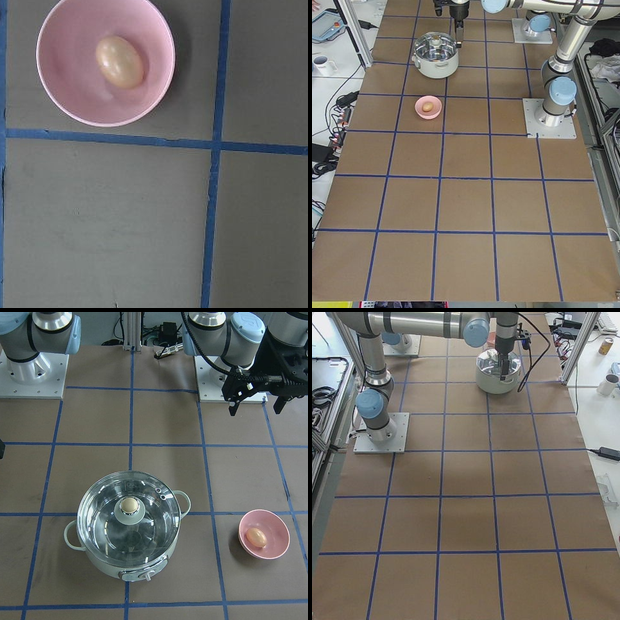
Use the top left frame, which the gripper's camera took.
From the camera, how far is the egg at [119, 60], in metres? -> The egg at [119, 60] sits about 0.461 metres away.
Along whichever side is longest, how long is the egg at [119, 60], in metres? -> Around 0.059 metres long.
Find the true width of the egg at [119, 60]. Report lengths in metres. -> That'd be about 0.042 metres.
